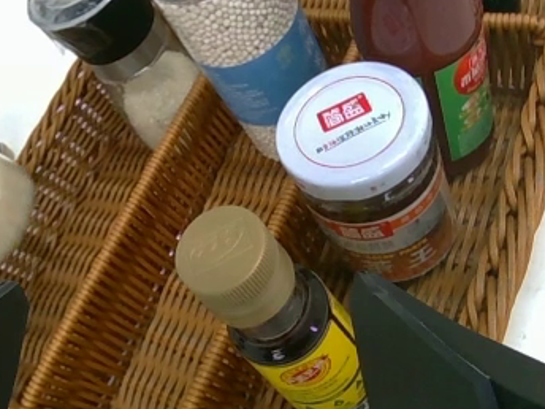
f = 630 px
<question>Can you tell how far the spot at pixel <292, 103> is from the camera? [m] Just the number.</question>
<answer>0.267</answer>
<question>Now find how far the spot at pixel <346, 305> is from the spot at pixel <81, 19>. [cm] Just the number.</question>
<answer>19.1</answer>
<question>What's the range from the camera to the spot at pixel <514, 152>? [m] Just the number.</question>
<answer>0.268</answer>
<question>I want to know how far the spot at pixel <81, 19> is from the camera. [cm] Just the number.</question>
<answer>29.7</answer>
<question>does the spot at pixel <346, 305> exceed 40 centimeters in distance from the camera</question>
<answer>Nope.</answer>
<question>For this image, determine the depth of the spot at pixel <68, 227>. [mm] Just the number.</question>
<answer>406</answer>
